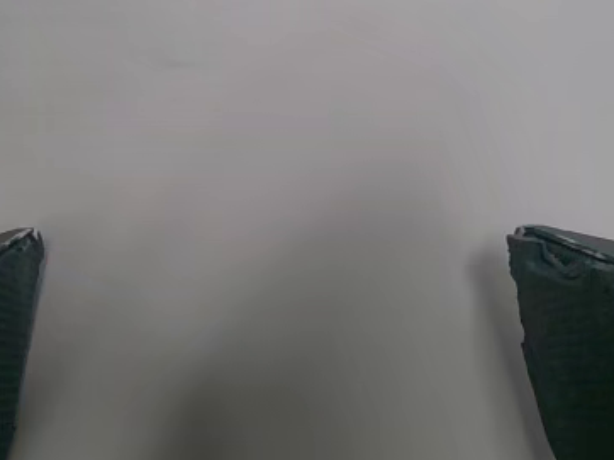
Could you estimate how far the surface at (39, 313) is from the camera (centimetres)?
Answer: 9.4 cm
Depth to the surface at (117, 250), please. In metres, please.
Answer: 0.100 m
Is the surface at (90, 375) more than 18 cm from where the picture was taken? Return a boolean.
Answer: False
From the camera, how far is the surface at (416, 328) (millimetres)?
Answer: 104 mm
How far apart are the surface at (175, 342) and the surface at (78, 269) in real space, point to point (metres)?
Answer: 0.018 m
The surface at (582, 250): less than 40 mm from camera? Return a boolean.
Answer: False
